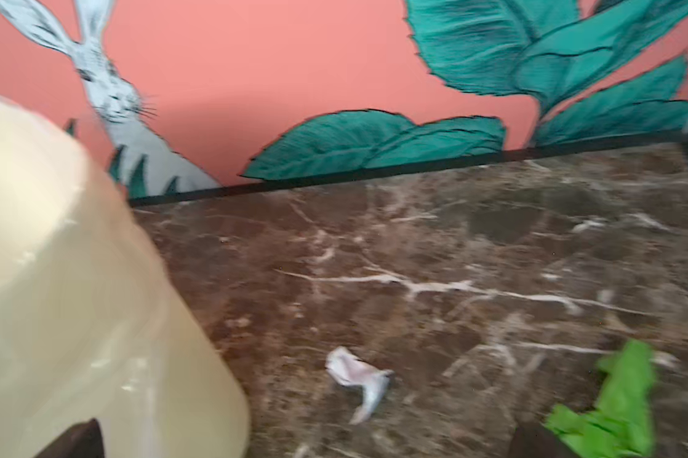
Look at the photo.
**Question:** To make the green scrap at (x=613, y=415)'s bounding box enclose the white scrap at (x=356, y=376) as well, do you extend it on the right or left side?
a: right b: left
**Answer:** b

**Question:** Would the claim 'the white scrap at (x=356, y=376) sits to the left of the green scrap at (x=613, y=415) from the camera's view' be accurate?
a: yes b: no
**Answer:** a

